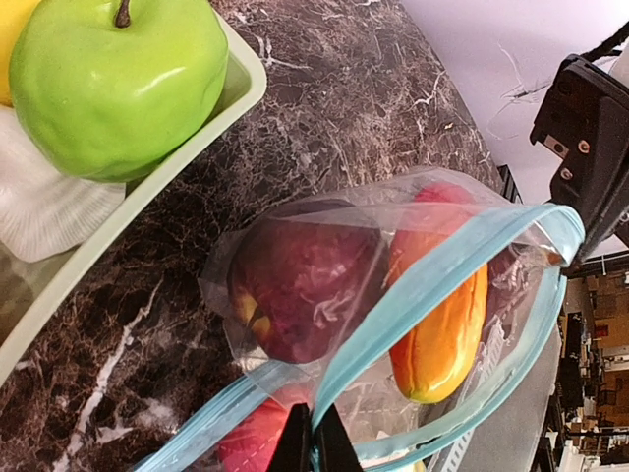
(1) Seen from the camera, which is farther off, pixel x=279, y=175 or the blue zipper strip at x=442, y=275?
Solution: pixel x=279, y=175
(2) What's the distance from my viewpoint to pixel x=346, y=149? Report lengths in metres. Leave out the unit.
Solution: 0.280
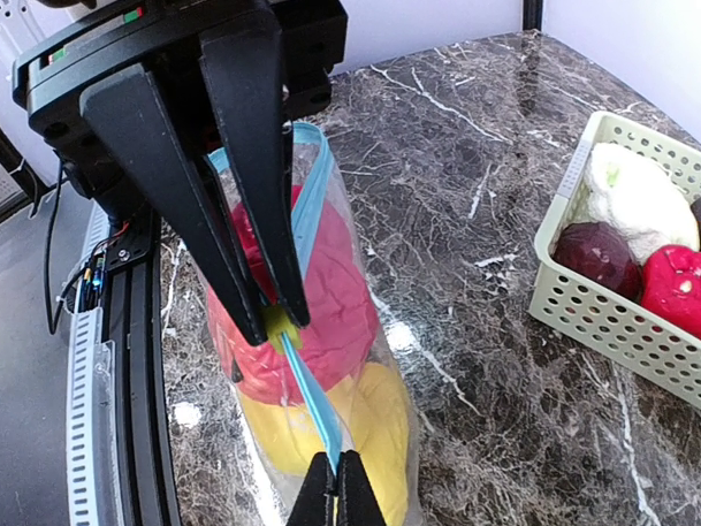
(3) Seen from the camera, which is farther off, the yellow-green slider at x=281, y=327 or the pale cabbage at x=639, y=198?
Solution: pale cabbage
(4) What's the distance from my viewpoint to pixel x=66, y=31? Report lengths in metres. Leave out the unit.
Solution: 0.076
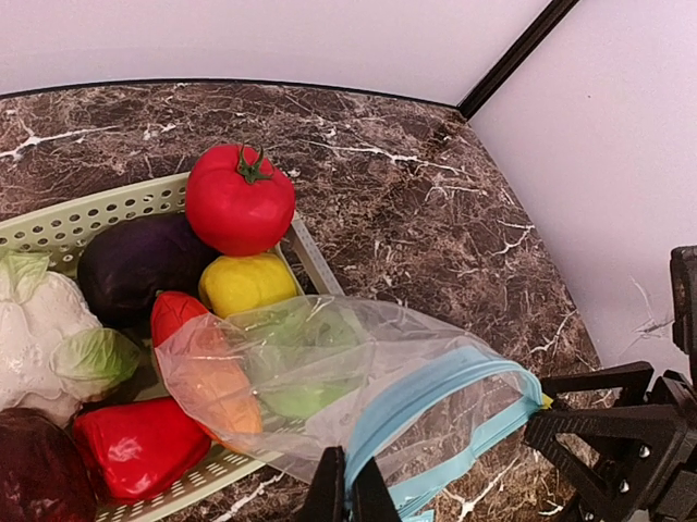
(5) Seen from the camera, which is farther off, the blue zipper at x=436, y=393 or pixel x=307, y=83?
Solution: pixel x=307, y=83
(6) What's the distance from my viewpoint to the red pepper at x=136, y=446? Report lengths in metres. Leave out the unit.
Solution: 0.179
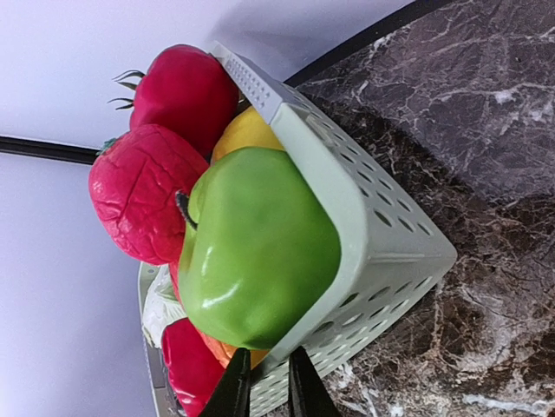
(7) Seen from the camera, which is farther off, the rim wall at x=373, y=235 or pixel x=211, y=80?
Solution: pixel x=211, y=80
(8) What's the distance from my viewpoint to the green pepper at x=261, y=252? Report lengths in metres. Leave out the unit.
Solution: 0.081
